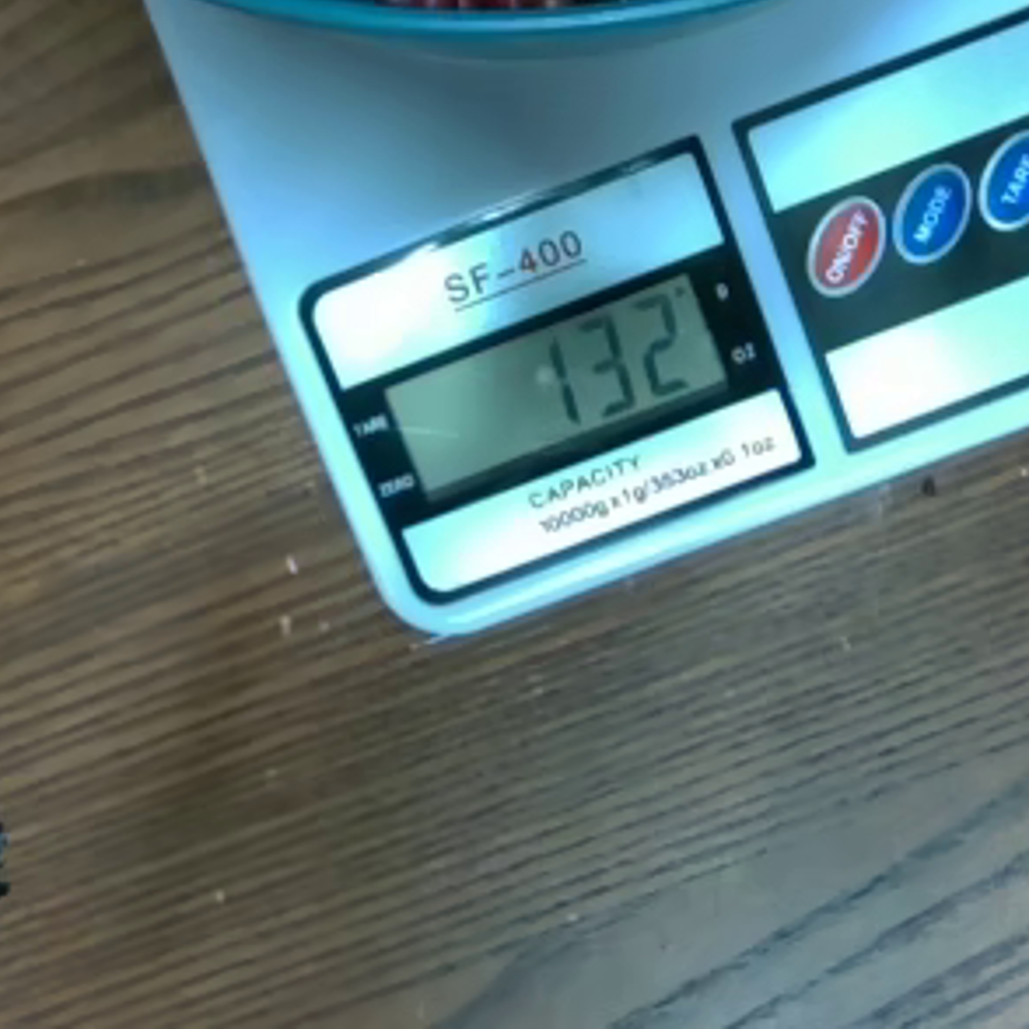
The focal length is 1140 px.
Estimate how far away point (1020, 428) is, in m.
0.184
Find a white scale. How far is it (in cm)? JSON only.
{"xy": [677, 278], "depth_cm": 18.0}
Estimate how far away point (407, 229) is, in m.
0.179
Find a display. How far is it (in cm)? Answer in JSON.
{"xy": [624, 362], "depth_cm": 18.2}
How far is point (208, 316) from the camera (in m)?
0.202
